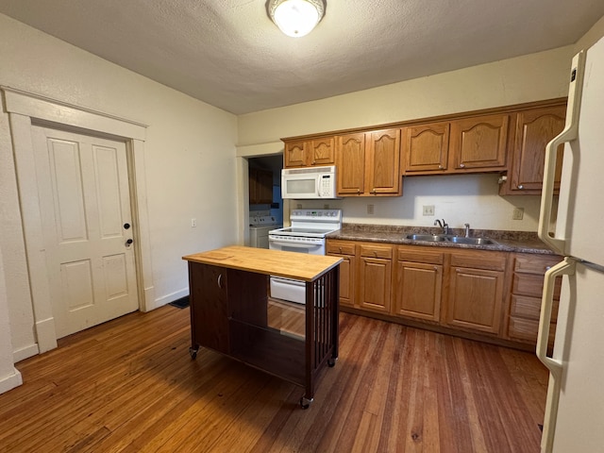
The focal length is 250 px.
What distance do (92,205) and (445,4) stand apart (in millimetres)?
3396

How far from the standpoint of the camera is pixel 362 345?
88.7 inches

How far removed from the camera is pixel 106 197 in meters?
2.55

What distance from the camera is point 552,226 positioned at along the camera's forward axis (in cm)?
236

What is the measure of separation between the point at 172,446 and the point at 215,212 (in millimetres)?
2829

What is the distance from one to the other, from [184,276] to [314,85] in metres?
2.93

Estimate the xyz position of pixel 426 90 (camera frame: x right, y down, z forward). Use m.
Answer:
(1.36, -1.50, 2.74)

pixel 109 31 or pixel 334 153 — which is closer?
pixel 109 31

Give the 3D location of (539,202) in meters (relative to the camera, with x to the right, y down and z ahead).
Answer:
(2.29, -0.23, 2.41)

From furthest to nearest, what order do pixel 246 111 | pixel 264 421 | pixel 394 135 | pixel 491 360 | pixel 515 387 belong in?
1. pixel 246 111
2. pixel 394 135
3. pixel 491 360
4. pixel 515 387
5. pixel 264 421

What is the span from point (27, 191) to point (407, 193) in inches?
141

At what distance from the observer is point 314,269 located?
157 cm

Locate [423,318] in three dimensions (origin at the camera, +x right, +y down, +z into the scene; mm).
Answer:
(1195, 907, 2459)

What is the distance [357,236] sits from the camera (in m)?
2.77

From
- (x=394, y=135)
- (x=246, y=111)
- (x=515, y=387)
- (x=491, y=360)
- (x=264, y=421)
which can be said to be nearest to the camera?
(x=264, y=421)

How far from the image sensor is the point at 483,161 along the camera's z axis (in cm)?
234

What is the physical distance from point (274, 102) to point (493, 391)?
373 centimetres

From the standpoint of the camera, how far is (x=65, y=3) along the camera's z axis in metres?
1.71

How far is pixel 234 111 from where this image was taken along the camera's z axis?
150 inches

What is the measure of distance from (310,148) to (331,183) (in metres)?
0.56

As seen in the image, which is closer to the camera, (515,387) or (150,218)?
(515,387)

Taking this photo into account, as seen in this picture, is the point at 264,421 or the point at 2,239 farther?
the point at 2,239

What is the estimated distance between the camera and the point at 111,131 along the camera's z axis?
2449 mm
